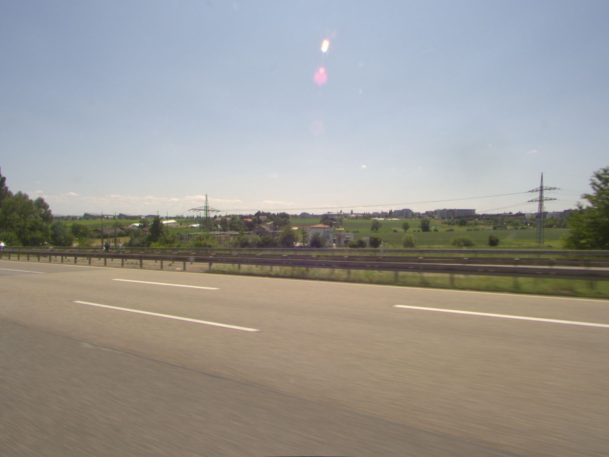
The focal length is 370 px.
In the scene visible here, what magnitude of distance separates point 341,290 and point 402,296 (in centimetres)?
201

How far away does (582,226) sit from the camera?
2678 cm

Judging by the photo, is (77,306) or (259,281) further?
(259,281)

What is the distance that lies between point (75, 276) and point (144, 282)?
169 inches

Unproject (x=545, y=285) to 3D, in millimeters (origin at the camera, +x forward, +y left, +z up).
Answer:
(11855, -7693, -1763)

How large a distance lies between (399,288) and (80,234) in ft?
220

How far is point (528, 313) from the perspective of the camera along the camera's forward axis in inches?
319

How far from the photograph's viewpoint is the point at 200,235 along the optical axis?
46.9m

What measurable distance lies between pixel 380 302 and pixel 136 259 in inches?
843

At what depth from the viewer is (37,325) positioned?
6.62m

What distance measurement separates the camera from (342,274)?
1570 cm

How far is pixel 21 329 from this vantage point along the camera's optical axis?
6415mm

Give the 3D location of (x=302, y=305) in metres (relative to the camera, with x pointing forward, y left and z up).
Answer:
(9.01, 0.05, -1.78)

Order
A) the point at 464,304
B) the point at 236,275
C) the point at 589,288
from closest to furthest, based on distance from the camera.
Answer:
1. the point at 464,304
2. the point at 589,288
3. the point at 236,275

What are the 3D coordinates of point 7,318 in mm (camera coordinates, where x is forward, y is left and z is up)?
(7263, 5764, -1672)

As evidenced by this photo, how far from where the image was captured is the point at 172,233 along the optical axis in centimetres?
5034

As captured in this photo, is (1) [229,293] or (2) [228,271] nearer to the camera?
(1) [229,293]

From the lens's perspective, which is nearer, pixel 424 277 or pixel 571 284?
pixel 571 284

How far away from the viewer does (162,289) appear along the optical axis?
11.9 metres

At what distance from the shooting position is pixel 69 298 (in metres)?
9.79

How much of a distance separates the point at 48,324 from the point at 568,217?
31.6 metres

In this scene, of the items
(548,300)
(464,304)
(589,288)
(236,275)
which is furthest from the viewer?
(236,275)

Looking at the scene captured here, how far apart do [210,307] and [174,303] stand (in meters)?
1.17
